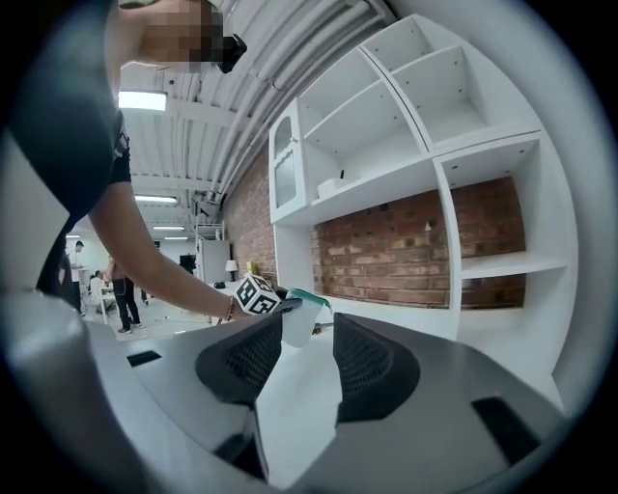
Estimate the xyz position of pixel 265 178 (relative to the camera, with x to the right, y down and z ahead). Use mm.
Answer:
(-492, -756, 1543)

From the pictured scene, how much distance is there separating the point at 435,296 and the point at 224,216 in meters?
3.878

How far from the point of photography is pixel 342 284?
2.632 feet

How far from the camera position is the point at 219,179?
2507mm

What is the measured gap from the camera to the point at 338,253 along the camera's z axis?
818 mm

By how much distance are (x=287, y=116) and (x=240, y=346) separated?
3.109 feet

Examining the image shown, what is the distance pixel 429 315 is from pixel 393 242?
0.327m

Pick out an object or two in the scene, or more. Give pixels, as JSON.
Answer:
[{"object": "pouch", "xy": [304, 312]}]

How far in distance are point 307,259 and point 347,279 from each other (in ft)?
0.849

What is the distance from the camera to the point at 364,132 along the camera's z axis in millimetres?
517

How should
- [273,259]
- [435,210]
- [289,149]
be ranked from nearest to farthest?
1. [435,210]
2. [289,149]
3. [273,259]

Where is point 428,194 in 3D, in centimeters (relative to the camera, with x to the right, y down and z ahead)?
(48.0, -19.9, 46.9)

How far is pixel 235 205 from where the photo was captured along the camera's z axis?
2489 millimetres

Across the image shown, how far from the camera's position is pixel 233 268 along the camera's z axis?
91.70 inches

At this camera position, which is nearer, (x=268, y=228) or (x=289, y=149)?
(x=289, y=149)

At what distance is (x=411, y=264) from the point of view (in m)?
0.533

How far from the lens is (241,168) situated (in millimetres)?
2089

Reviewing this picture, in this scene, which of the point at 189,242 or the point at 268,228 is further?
the point at 189,242
